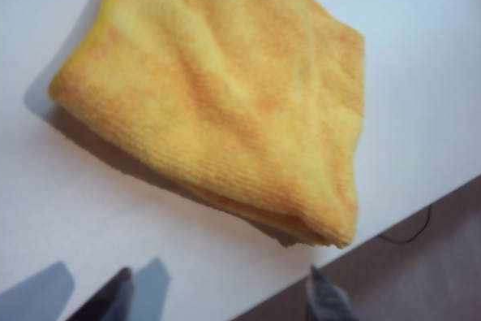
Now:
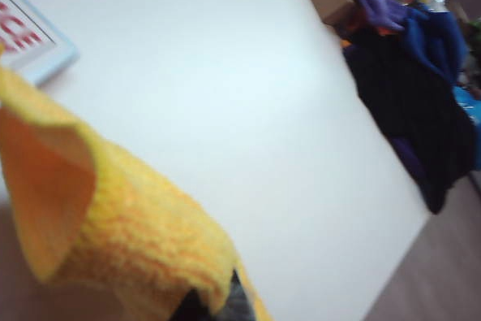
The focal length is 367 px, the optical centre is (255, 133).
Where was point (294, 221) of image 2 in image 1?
[435, 64]
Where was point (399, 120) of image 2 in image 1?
out of view
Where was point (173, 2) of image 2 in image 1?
out of view
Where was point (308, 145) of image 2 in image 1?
[452, 8]
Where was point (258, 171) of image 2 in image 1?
[406, 7]
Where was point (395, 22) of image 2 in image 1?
out of view
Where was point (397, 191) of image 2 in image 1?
out of view
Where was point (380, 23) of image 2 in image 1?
out of view
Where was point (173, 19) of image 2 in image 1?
out of view
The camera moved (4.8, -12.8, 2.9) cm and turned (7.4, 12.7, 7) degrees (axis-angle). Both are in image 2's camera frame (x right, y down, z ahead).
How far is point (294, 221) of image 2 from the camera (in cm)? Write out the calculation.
Match in image 1: (435, 64)
Lens distortion: small
Without the rotation = (435, 64) rotated by (-7.4, -12.7, -7) degrees = (335, 101)
Parallax in y = 101 - 221 = -120 px
Pixels from centre = 101 - 133 = -32 px
Depth = (focal length * move down - pixels from centre * move ahead) / parallax = (367 * (-12.8) - (-32) * 2.9) / (-120) = (-4697.6 - (-92.8)) / (-120) = -4604.8 / (-120) = 38.4 cm
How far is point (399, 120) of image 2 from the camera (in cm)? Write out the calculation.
Match in image 1: out of view, so can't triangulate
Depth by eye ≈ 70.7 cm
